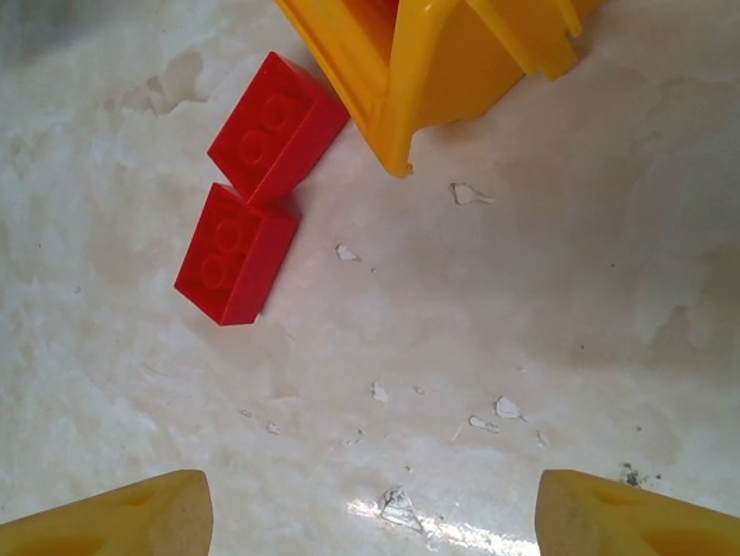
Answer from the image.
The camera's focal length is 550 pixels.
### please estimate depth for the spot at pixel [116, 449]
Spell it out.
two hundred eighty-four millimetres

### The spot at pixel [116, 449] is how far from the table seen at [623, 312]? Spell it out.
two hundred fifty-four millimetres

### Guess how far the table seen at [623, 312] is from the lens. Spell it out.
one hundred sixty-one millimetres

